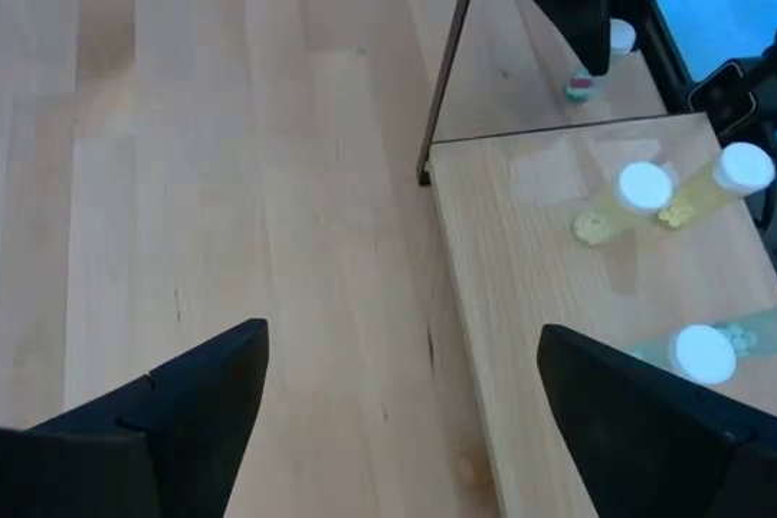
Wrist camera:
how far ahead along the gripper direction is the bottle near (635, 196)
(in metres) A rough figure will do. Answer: approximately 0.13 meters
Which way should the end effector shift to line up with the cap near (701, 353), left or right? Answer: right
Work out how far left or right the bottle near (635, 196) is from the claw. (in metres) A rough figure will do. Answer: right: 0.13 meters
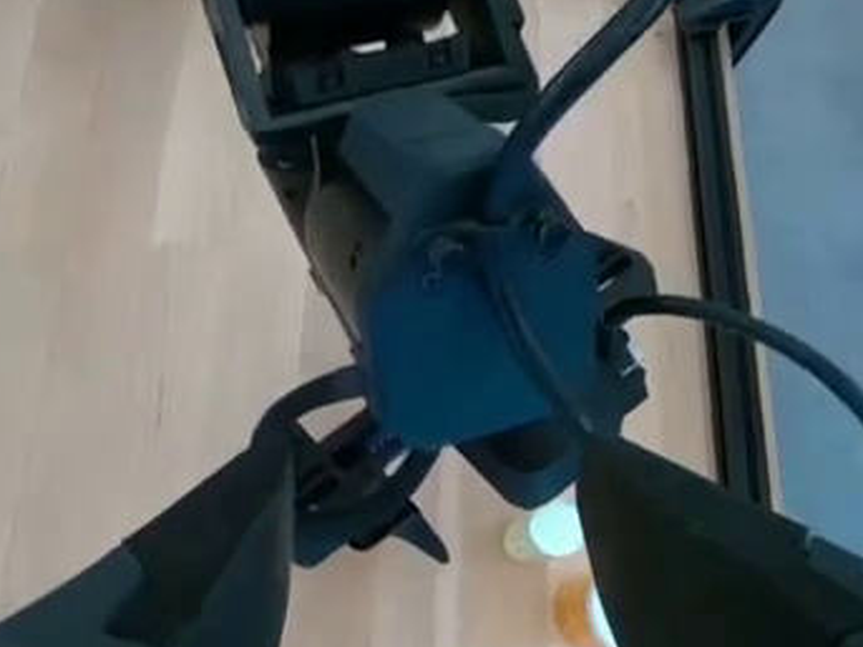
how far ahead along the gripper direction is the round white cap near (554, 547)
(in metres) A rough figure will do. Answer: approximately 0.23 meters
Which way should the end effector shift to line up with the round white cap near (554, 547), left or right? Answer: right
